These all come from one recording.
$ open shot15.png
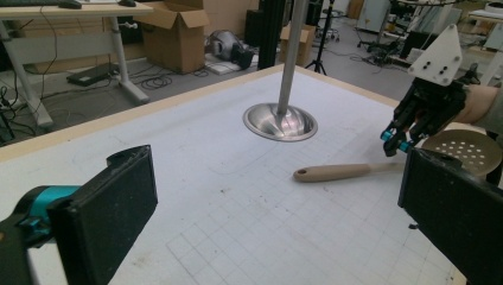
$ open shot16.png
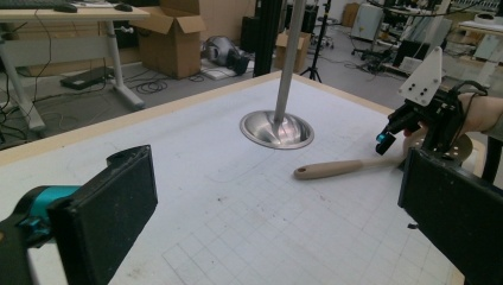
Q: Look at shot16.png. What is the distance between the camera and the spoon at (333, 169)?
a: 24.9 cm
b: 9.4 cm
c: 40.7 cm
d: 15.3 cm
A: c
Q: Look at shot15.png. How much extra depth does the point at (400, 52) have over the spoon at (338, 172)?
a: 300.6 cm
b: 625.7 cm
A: a
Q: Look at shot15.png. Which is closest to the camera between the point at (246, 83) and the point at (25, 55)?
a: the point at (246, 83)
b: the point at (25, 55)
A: a
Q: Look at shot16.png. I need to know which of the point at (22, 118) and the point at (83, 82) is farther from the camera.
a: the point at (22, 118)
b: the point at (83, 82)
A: b
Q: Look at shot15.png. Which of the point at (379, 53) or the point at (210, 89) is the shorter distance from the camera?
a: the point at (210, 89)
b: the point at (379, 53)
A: a
